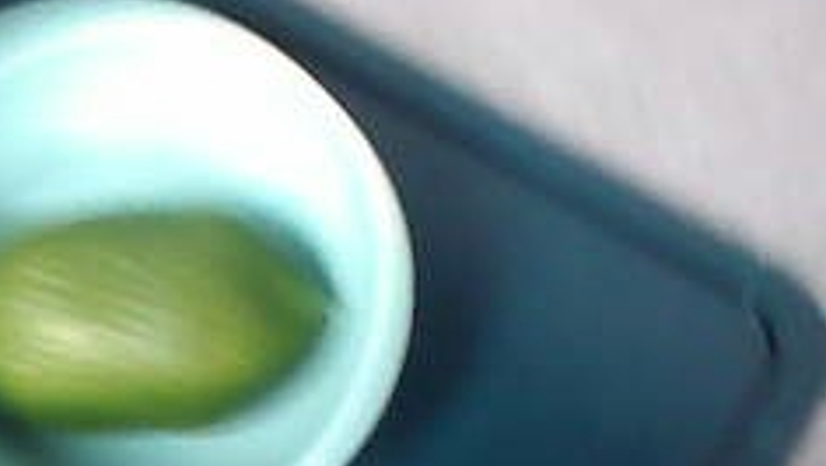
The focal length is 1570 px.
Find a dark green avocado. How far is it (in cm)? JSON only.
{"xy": [145, 317], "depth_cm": 33.8}
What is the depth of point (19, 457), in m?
0.353
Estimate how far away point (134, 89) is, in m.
0.363
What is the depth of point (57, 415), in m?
0.345
